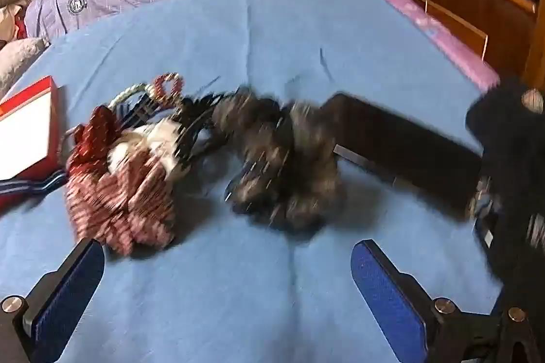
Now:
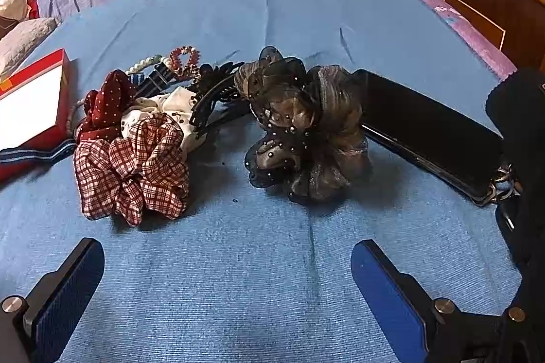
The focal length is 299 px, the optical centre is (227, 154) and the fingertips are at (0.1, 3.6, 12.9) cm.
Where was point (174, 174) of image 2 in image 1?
[160, 207]
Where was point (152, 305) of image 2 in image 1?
[146, 329]
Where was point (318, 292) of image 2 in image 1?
[299, 316]
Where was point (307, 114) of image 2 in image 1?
[281, 150]
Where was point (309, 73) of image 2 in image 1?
[283, 111]
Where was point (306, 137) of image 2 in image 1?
[282, 171]
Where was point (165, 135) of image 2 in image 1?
[149, 172]
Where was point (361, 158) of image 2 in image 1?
[337, 187]
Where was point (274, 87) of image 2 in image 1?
[250, 125]
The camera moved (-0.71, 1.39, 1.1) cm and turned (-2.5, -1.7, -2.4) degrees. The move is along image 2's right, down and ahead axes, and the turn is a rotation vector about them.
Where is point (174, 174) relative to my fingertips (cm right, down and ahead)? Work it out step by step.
In image 1: (160, 207)
Lens distortion: too large to triangulate
Depth ≈ 20.2 cm
Right of the camera = (x - centre x) · depth / focal length = (174 - 227) · 20.2 / 299 = -3.6 cm
Down from the camera = (y - centre y) · depth / focal length = (174 - 154) · 20.2 / 299 = 1.4 cm
From the fingertips = (right, down, depth) - fingertips = (-3.6, 1.4, 20.2) - (0.1, 3.6, 12.9) = (-3.7, -2.2, 7.3) cm
If I closed now, would that point be between the fingertips? no
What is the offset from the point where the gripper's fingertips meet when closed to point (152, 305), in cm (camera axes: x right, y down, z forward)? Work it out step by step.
In image 1: (146, 329)
Lens distortion: too large to triangulate
Depth ≈ 16.6 cm
Right of the camera ≈ -4.7 cm
Down from the camera ≈ 9.5 cm
From the fingertips = (right, down, depth) - fingertips = (-4.7, 9.5, 16.6) - (0.1, 3.6, 12.9) = (-4.8, 5.9, 3.7) cm
If I closed now, would that point be between the fingertips? no
